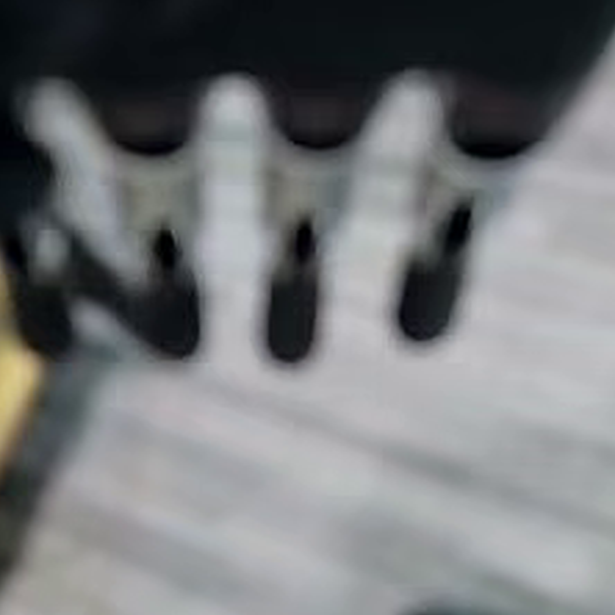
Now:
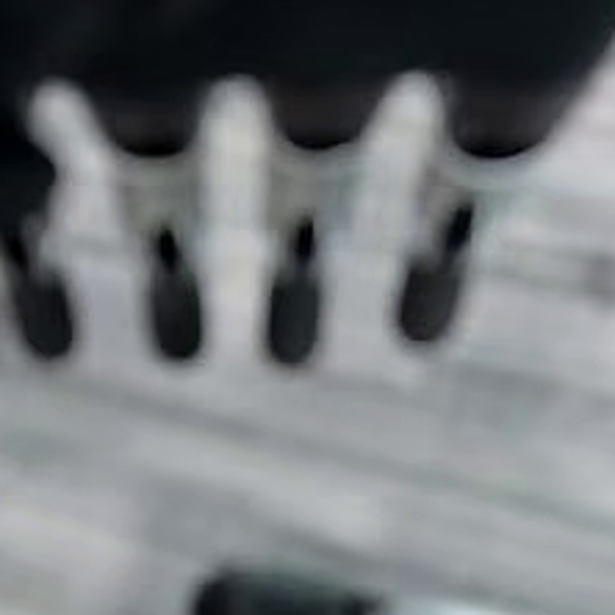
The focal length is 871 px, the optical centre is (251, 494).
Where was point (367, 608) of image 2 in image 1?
out of view
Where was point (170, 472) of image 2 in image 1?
[385, 506]
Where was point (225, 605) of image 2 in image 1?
out of view
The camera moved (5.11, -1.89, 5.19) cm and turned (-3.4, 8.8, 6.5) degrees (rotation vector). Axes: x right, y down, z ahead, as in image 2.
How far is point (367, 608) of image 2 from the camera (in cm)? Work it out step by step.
Same point in image 1: out of view, so can't triangulate
Depth by eye ≈ 49.0 cm
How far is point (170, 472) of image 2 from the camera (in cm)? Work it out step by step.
Same point in image 1: (385, 506)
Lens distortion: small
With the camera's turn undone = (385, 506) rotated by (3.4, -8.8, -6.5) degrees = (248, 447)
Disparity in x = 248 − 170 = 78 px
Pixels from centre = 248 − 251 = -3 px
Depth = (focal length × move right − pixels from centre × move ahead) ÷ disparity = (871 × 5.11 − (-3) × 5.19) ÷ 78 = (4450.81 − (-15.57)) ÷ 78 = 4466.38 ÷ 78 = 57.3 cm
